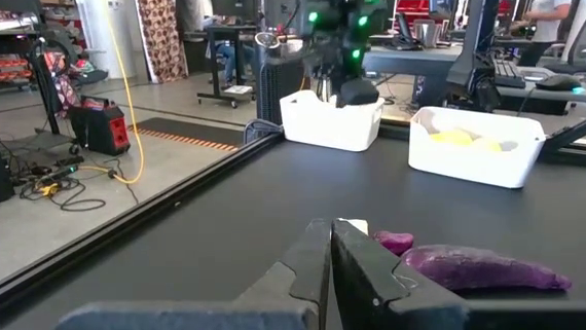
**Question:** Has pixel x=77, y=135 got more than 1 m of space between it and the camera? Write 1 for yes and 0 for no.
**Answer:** 1

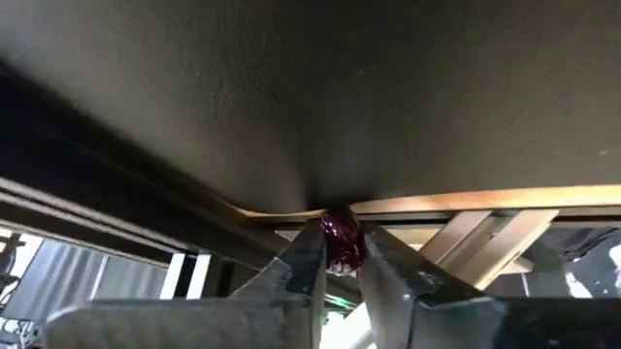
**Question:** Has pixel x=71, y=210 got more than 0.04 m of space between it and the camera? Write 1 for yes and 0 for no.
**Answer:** 1

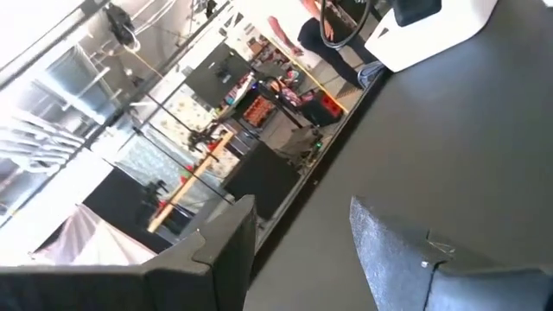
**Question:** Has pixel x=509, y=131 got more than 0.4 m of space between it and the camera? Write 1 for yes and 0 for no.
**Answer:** 0

